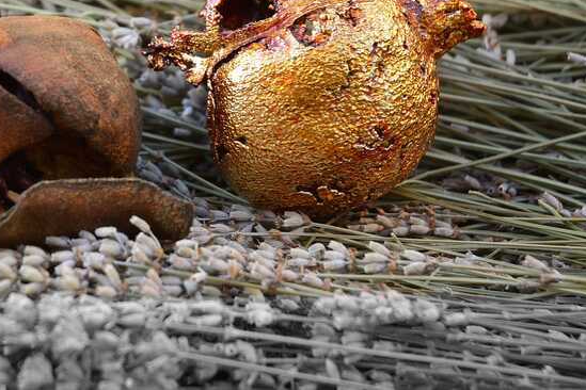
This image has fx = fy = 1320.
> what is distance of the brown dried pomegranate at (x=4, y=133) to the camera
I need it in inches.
The brown dried pomegranate at (x=4, y=133) sits about 9.5 in away.
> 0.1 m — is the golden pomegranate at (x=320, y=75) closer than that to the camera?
no
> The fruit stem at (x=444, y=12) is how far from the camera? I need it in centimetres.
It's about 26.8 cm away.
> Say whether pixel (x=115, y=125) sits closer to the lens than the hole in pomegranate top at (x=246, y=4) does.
yes
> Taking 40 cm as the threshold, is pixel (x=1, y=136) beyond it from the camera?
no
